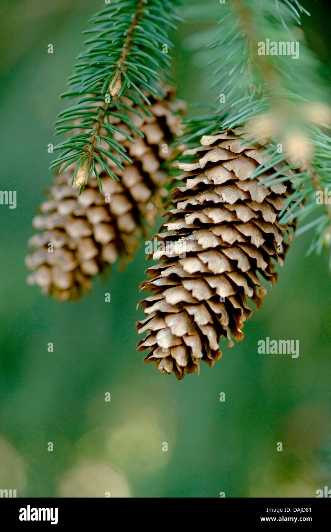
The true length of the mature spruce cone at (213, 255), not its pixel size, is 9.0 cm.
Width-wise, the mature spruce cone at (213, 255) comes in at 4.5 cm.
